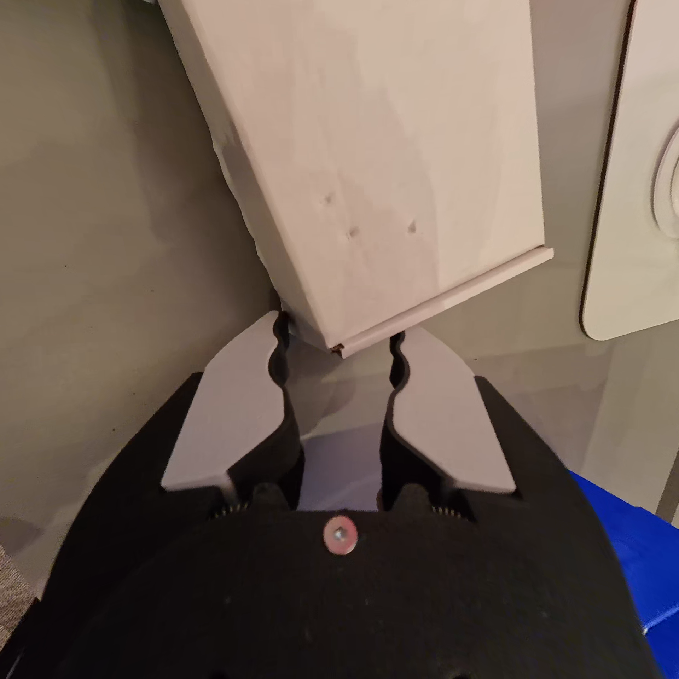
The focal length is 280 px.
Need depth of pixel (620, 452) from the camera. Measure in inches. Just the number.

11.4

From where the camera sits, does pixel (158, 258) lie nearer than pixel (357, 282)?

nope

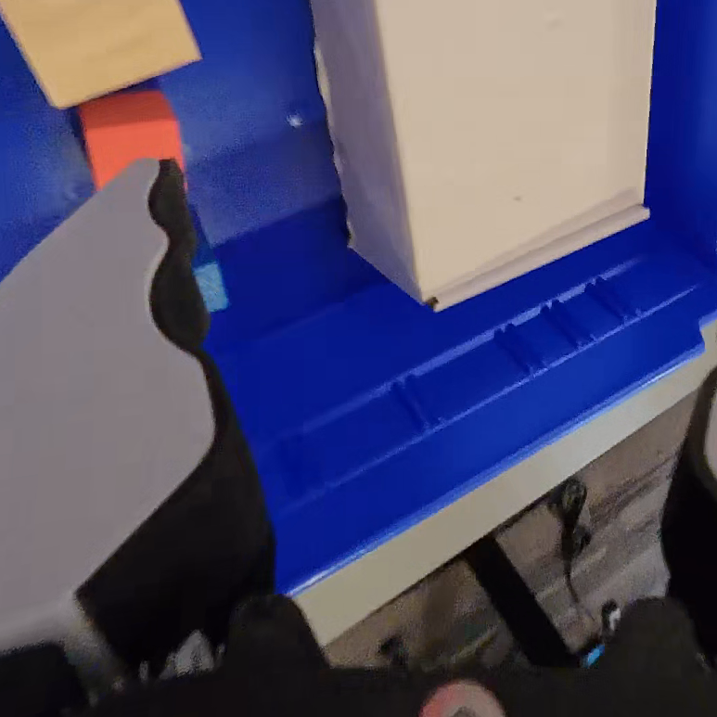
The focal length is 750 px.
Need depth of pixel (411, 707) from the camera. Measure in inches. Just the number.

2.2

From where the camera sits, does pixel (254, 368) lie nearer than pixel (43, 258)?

nope

